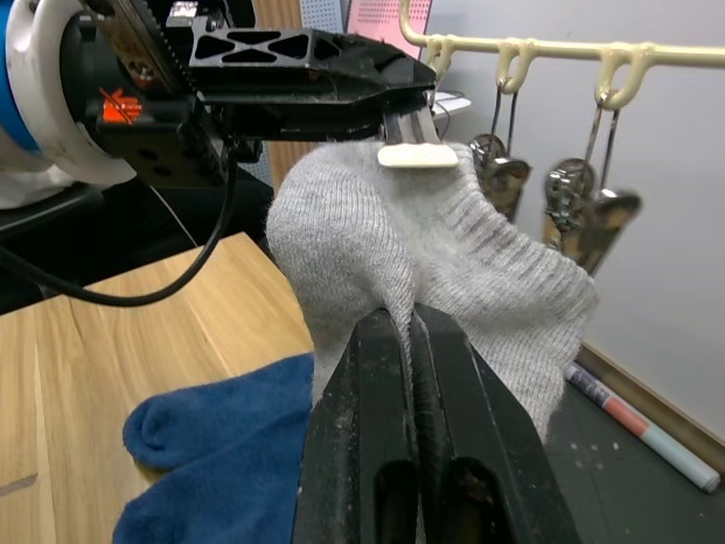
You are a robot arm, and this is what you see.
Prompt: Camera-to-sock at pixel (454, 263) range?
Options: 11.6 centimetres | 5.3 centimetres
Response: 11.6 centimetres

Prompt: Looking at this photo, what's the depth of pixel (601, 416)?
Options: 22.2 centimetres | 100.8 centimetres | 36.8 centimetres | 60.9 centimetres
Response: 100.8 centimetres

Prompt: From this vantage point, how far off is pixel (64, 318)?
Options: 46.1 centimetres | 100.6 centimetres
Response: 46.1 centimetres

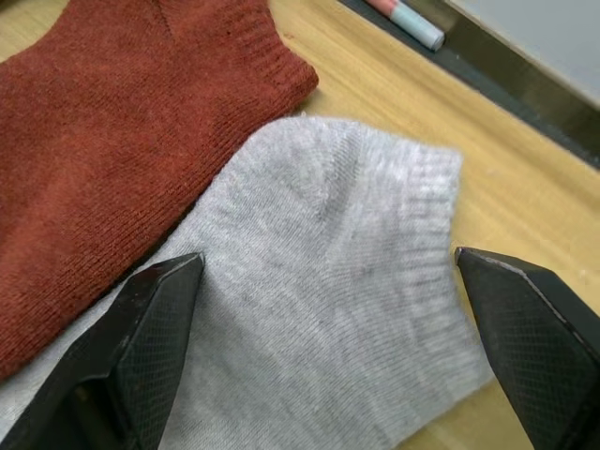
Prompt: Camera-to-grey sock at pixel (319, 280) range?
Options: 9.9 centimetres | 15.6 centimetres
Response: 9.9 centimetres

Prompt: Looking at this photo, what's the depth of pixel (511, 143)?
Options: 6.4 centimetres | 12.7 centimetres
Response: 12.7 centimetres

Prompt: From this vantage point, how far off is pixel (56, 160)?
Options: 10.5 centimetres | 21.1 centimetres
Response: 10.5 centimetres

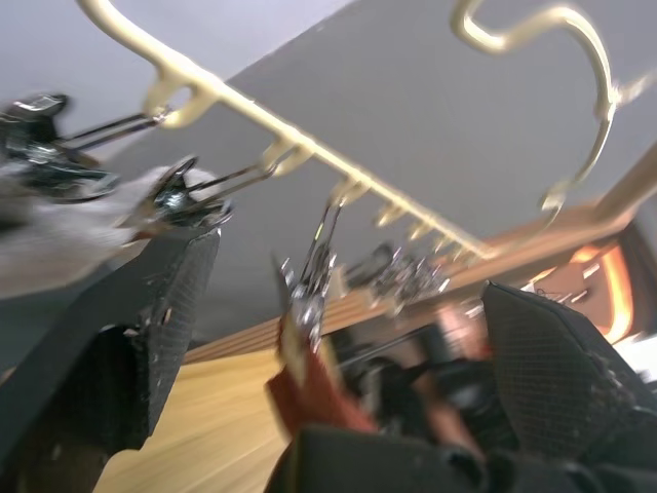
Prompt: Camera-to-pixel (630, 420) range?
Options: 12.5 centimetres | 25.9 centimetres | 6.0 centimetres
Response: 6.0 centimetres

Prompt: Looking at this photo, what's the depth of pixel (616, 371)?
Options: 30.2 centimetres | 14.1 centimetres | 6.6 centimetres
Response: 6.6 centimetres

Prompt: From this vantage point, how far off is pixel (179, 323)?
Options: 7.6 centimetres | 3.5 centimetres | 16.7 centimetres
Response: 7.6 centimetres

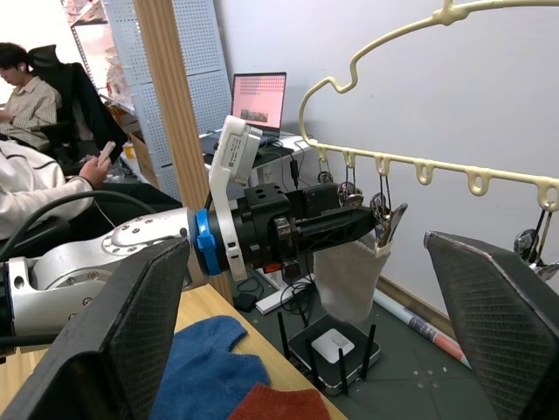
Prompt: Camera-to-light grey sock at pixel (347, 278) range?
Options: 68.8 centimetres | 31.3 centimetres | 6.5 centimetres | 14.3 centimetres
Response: 31.3 centimetres

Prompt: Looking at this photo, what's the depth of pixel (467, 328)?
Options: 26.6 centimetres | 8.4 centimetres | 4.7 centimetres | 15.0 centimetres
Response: 8.4 centimetres

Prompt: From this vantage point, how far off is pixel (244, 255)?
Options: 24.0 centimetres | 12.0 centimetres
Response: 24.0 centimetres

